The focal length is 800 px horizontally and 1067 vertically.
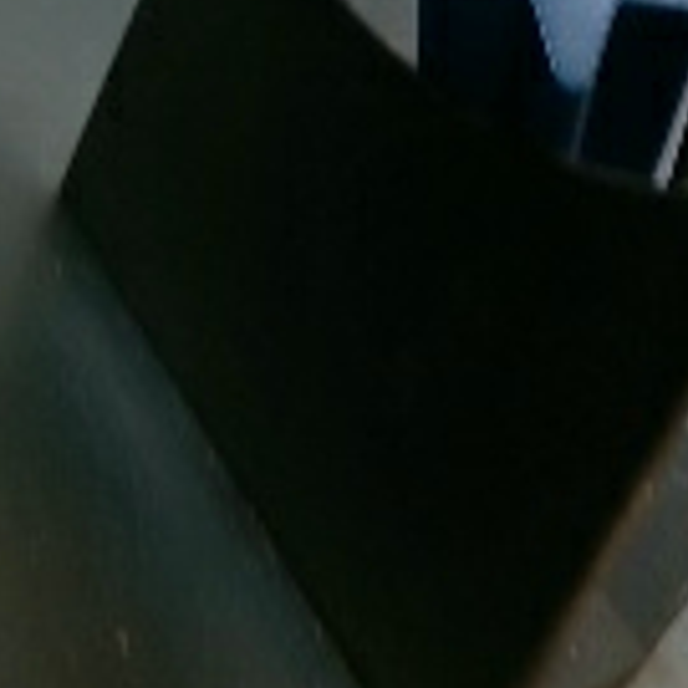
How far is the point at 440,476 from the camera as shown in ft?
0.365

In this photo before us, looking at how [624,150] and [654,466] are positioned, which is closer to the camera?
[654,466]

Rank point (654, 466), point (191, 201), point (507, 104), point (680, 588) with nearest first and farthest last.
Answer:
point (654, 466) → point (507, 104) → point (191, 201) → point (680, 588)

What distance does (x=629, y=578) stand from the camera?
0.171 meters

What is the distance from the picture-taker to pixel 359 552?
0.118 m

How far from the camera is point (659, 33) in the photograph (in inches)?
4.27

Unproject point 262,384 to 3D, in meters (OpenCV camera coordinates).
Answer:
(-0.013, 0.005, 0.132)

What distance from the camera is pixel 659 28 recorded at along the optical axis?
10.8 centimetres

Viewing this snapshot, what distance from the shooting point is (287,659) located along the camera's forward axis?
0.108 meters

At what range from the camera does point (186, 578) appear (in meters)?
0.108

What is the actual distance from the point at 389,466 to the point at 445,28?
49 mm

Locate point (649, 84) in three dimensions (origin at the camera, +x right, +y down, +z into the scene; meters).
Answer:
(0.046, -0.029, 0.114)

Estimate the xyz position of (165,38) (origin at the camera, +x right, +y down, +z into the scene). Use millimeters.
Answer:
(-34, -44, 153)

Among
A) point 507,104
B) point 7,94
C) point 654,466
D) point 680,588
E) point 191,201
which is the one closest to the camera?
point 654,466

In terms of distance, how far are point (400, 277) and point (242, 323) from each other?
3.2cm

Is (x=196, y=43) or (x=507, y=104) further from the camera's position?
(x=196, y=43)

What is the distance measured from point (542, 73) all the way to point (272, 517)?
0.213 feet

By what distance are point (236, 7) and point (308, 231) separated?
3.7cm

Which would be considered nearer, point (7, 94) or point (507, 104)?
point (507, 104)

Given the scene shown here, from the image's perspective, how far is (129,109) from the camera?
15.8cm

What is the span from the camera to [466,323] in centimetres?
11.0

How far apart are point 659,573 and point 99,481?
0.391ft
